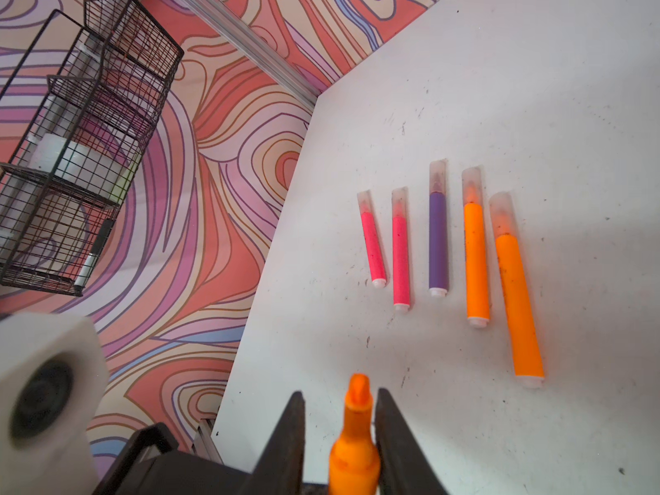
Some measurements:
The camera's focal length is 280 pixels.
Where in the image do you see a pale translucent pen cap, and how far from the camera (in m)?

438,175, 0.28 metres

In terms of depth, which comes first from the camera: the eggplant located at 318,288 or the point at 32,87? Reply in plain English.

I can't see the eggplant here.

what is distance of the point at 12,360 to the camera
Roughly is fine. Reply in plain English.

I'd say 0.07 metres.

